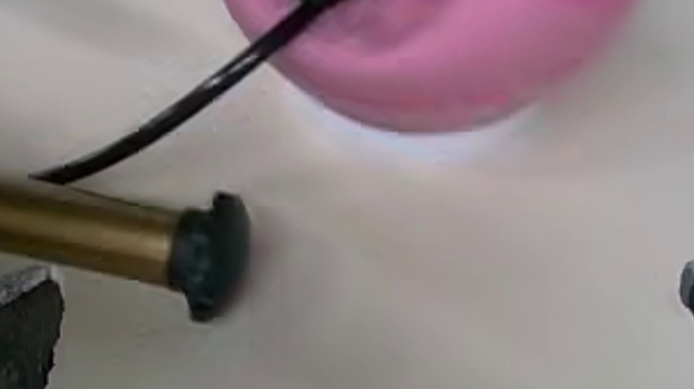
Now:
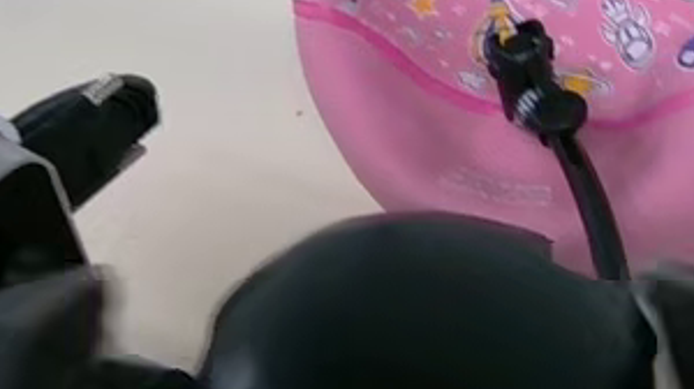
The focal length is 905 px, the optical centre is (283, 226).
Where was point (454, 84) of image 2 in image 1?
out of view
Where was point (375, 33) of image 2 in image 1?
out of view
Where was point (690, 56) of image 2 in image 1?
out of view
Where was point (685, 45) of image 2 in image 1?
out of view
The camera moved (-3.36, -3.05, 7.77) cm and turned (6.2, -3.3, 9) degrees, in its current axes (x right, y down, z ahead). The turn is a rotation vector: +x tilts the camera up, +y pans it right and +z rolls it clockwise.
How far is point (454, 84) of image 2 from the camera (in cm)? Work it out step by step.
Same point in image 1: out of view, so can't triangulate
Estimated depth ≈ 26.7 cm
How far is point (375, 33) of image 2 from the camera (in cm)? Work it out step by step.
Same point in image 1: out of view, so can't triangulate
Estimated depth ≈ 27.0 cm
